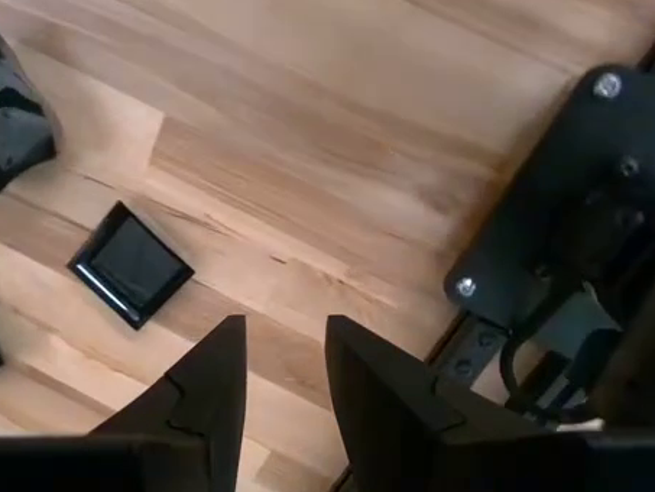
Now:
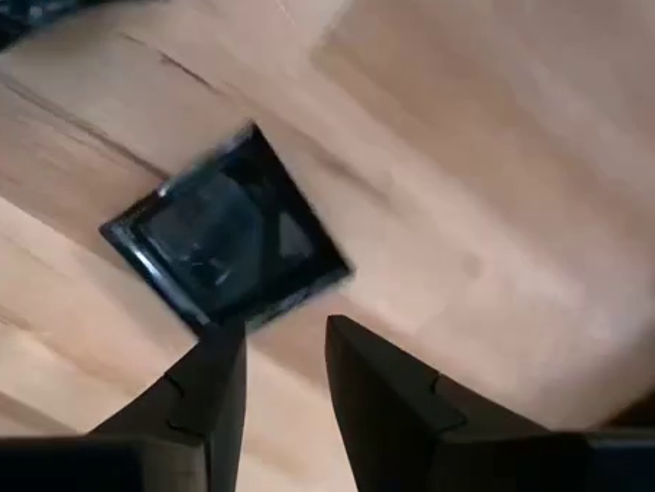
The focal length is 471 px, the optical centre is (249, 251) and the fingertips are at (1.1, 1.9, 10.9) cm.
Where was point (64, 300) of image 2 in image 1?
[68, 312]
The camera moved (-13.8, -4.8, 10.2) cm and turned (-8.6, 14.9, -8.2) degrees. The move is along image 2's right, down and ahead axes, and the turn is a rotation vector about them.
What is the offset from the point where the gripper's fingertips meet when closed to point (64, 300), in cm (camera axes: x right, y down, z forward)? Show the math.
In image 1: (68, 312)
Lens distortion: small
Without the rotation = (68, 312) rotated by (8.6, -14.9, 8.2) degrees = (-94, 205)
Disparity in x = -94 − 64 = -158 px
Pixels from centre = -94 − 249 = -343 px
Depth = (focal length × move right − pixels from centre × move ahead) / disparity = (471 × (-13.8) − (-343) × 10.2) / (-158) = (-6499.8 − (-3498.6)) / (-158) = -3001.2 / (-158) = 19.0 cm
Right of the camera = (x − centre x) × depth / focal length = (64 − 249) × 19.0 / 471 = -7.5 cm
Down from the camera = (y − centre y) × depth / focal length = (300 − 251) × 19.0 / 471 = 2.0 cm
From the fingertips = (right, down, depth) − fingertips = (-7.5, 2.0, 19.0) − (1.1, 1.9, 10.9) = (-8.6, 0.1, 8.1) cm
Between the fingers? no
